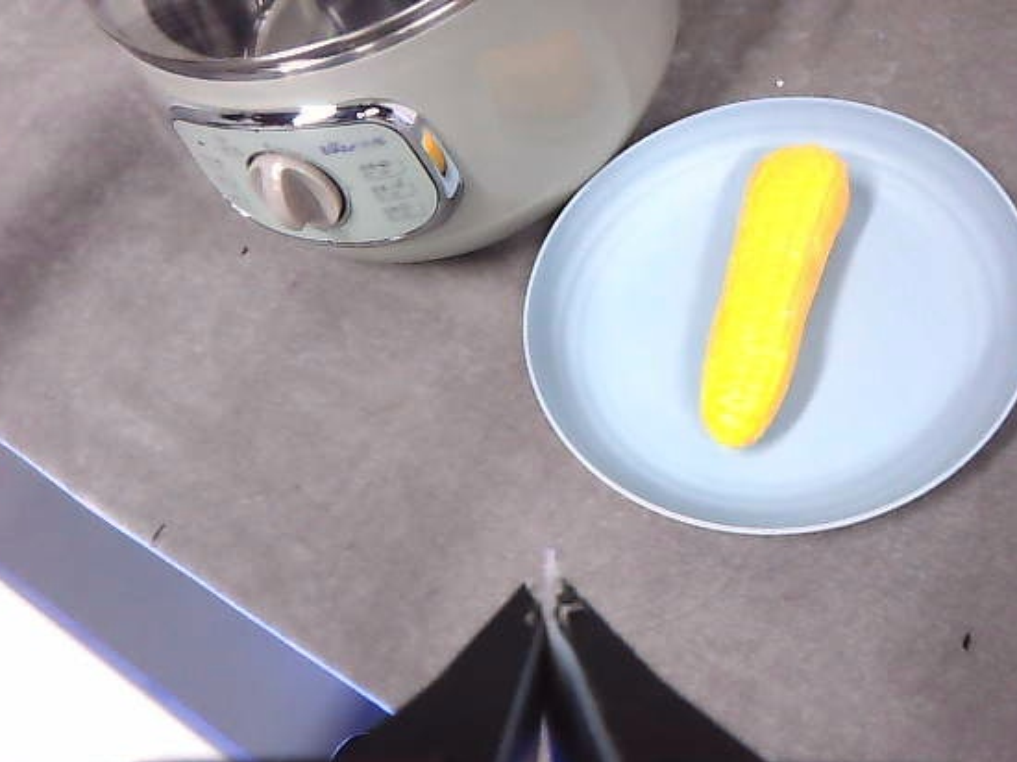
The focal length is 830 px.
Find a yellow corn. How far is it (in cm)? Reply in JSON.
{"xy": [797, 189], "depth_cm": 33.4}
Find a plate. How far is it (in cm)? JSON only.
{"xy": [925, 322], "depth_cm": 33.6}
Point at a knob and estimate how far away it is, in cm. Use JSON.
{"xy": [300, 195], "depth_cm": 34.1}
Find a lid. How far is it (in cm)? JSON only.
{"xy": [196, 37], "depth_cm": 37.0}
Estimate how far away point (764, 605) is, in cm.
31.2
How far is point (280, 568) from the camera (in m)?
0.368
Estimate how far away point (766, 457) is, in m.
0.329
